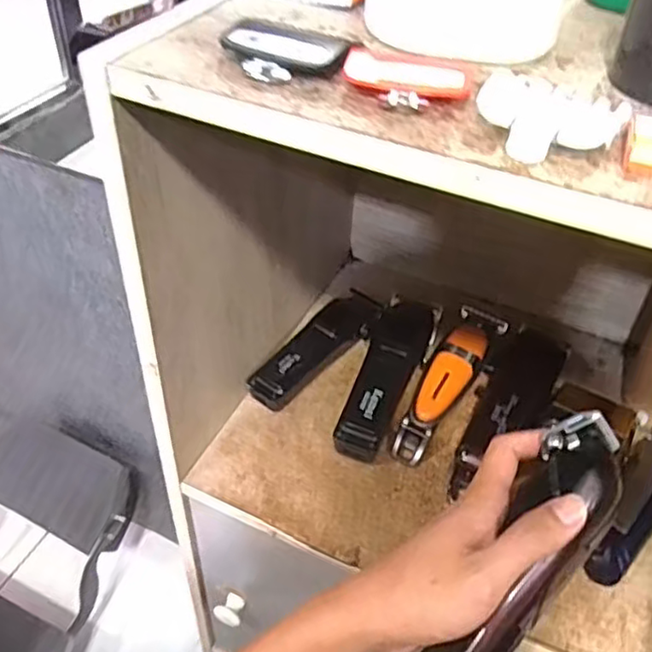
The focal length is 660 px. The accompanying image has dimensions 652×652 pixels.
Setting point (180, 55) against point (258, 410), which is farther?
point (258, 410)

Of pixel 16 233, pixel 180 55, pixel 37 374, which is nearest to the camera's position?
pixel 180 55

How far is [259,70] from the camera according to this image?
0.259 meters

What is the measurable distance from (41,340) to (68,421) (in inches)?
6.24

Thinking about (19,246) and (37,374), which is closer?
(19,246)

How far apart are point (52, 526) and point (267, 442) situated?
76.8cm

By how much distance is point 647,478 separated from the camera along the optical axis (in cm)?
43.9

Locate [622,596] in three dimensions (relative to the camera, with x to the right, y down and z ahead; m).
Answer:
(0.188, 0.172, 0.419)

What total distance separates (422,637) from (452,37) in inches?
11.66

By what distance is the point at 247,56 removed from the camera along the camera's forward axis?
10.31 inches

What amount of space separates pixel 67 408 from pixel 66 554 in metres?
0.413

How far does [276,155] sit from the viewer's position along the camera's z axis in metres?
0.438

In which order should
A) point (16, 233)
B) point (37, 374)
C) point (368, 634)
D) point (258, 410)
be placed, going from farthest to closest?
point (37, 374), point (16, 233), point (258, 410), point (368, 634)

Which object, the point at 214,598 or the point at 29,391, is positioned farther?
the point at 29,391

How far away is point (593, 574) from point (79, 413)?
95.2cm

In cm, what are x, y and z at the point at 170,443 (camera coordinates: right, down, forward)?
(-10.2, 7.7, 43.4)

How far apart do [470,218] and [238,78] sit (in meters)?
0.355

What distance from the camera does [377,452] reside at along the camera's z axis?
49.1 cm

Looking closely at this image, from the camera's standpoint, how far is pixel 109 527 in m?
1.096

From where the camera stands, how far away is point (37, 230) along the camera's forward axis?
917 mm

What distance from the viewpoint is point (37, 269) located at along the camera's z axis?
972mm

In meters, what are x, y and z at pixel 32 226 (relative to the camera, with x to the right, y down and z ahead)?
(-0.406, -0.137, 0.913)

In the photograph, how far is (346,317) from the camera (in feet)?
1.799
